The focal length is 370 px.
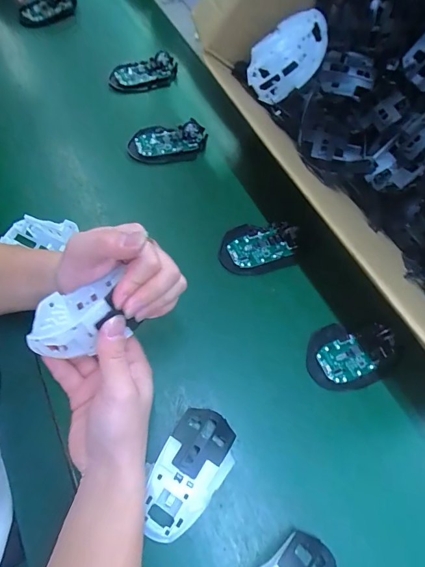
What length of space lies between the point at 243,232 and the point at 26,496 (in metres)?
0.370

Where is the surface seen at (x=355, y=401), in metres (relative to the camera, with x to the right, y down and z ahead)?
(0.156, 0.129, 0.408)

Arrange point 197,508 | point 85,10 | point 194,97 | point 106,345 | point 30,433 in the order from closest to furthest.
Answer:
point 106,345 < point 197,508 < point 30,433 < point 194,97 < point 85,10

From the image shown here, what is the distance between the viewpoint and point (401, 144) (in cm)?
42.5

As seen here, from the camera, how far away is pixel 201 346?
17.35 inches

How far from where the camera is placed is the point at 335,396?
40.8 centimetres

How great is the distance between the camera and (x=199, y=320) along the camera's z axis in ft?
1.497

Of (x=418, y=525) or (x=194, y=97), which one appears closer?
(x=418, y=525)

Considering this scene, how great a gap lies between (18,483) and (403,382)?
41.2 cm

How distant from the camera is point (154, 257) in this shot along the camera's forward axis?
303 mm

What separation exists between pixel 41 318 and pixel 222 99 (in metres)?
0.501

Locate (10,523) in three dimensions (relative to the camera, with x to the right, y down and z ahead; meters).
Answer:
(-0.196, 0.233, 0.361)

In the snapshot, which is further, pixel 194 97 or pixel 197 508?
pixel 194 97

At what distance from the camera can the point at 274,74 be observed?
0.451 meters

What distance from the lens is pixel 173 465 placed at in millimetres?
335

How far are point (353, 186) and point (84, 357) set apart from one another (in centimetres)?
36.1

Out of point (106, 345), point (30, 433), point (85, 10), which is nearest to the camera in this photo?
point (106, 345)

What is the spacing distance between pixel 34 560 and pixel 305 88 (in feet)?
1.857

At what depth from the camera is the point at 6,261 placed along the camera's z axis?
34.7 cm

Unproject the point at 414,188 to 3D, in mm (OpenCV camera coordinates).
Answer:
(223, -105, 412)

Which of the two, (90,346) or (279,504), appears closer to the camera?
(90,346)

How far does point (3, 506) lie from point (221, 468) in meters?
0.213

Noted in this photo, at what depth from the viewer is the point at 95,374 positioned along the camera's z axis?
35.4cm
